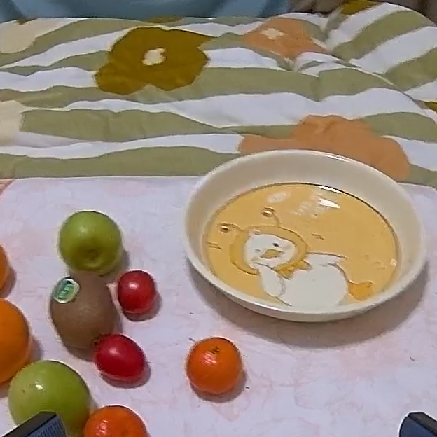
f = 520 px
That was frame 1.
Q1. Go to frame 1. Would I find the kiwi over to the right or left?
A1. Left

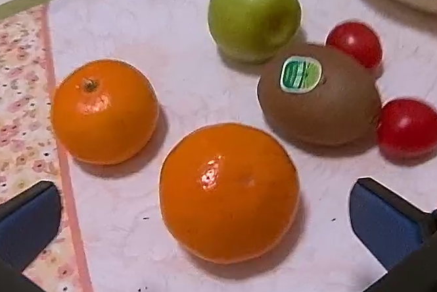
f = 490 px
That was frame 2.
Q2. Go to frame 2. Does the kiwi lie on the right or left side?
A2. Right

